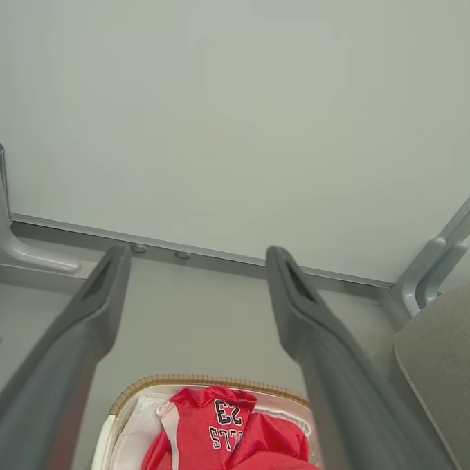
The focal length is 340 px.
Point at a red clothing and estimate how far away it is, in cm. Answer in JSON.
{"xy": [229, 452], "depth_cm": 37.2}
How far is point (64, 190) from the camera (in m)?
0.672
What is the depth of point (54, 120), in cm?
58.7
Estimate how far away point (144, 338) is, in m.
0.644
